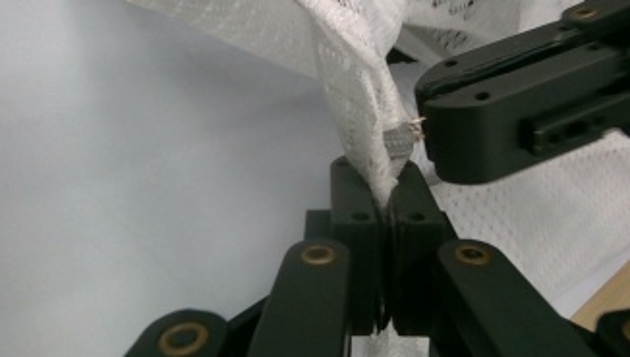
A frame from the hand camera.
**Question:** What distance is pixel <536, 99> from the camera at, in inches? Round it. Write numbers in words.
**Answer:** three inches

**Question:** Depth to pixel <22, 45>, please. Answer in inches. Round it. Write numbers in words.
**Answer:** six inches

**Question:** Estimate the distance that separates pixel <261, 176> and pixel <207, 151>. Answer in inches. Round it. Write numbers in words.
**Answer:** one inch

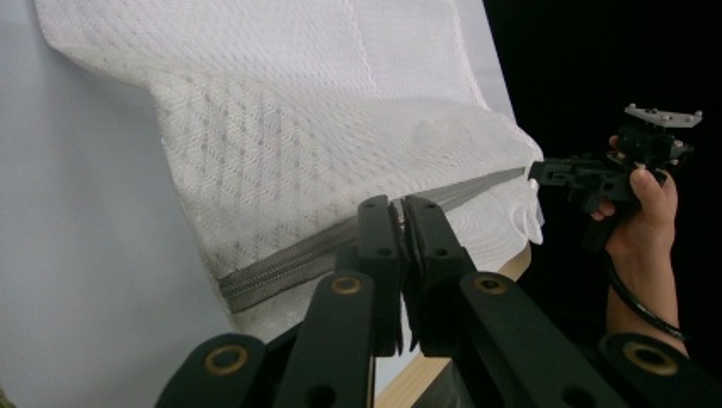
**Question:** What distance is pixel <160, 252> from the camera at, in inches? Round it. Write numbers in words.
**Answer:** six inches

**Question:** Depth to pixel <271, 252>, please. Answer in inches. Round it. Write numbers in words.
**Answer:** five inches

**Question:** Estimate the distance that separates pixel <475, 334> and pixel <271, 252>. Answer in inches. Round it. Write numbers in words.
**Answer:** three inches

